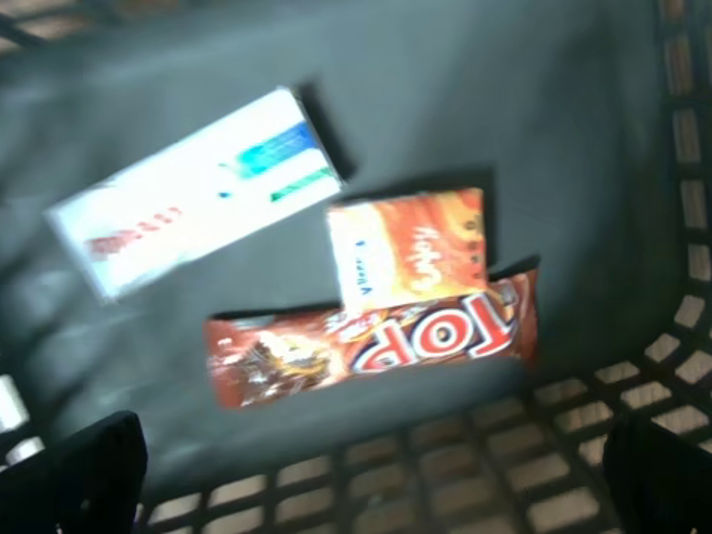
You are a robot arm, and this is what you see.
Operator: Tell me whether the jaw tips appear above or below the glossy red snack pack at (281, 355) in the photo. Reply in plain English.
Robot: In the photo, the jaw tips are below the glossy red snack pack at (281, 355).
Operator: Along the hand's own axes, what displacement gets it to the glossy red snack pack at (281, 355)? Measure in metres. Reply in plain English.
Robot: In the end effector's frame, the offset from the fingertips to the glossy red snack pack at (281, 355) is 0.047 metres to the left, 0.079 metres down and 0.135 metres forward.
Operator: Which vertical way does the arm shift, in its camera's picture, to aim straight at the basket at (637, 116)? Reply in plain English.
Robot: From the wrist cam's viewpoint, getting the tool on the basket at (637, 116) means going up.
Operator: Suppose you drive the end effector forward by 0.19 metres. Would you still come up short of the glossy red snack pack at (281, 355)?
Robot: Nope
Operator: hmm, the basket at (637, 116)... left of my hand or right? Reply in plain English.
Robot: To grasp the basket at (637, 116), the jaws have to slide right.
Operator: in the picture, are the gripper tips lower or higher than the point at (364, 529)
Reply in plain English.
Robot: In the picture, the gripper tips appear higher than the point at (364, 529).
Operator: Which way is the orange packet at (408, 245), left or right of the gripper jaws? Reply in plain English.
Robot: Measured against the claw, the orange packet at (408, 245) lies right.
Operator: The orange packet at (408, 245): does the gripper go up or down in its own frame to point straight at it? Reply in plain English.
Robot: For pointing at the orange packet at (408, 245), the required vertical shift in the tool frame is down.
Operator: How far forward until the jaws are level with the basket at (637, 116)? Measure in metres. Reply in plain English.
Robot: The approach-axis offset between the TCP and the basket at (637, 116) is 0.191 metres.
